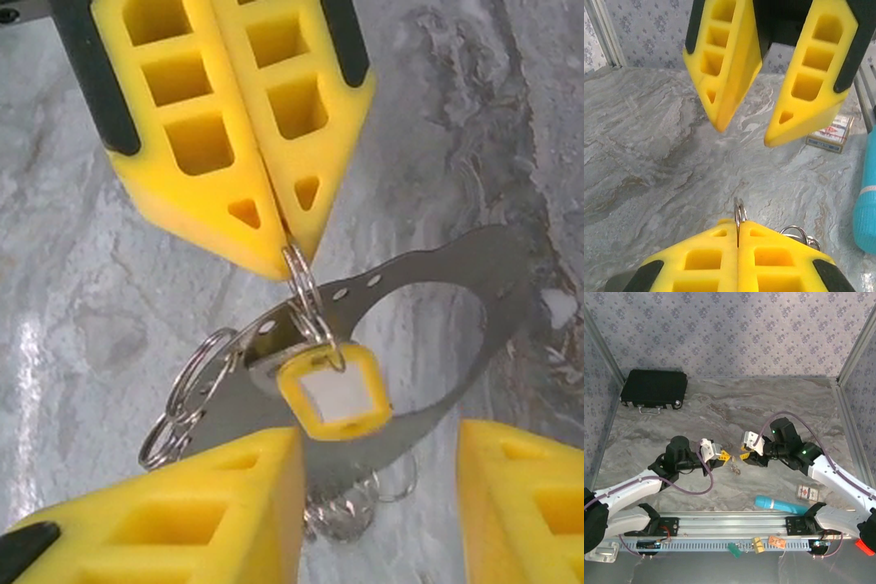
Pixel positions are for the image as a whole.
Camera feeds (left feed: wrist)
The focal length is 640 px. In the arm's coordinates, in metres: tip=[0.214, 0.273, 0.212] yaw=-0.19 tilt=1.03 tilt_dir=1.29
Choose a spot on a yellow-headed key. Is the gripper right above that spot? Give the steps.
Yellow-headed key: at (332, 394)
Going straight down, the gripper lands at: (317, 566)
Offset right in the image ≈ -0.006 m (measured in the arm's xy plane; from this camera angle, the point appears right of the landing spot)
Offset up in the image ≈ 0.019 m
Image right, in the arm's axes = (cos(yaw), sin(yaw)) = (cos(-0.19), sin(-0.19)) = (0.982, -0.189)
Image up, in the arm's axes = (-sin(yaw), cos(yaw)) = (0.189, 0.982)
Move = offset right · image right + offset up · image up = -0.006 · (0.982, -0.189) + 0.019 · (0.189, 0.982) = (-0.002, 0.020) m
Goal = tip + move = (0.214, 0.273) + (-0.002, 0.020) = (0.212, 0.293) m
Length of the move = √((-0.002)² + 0.020²) = 0.02010 m
Lined up (within 0.02 m)? 0.02010 ≥ 0.02, so no
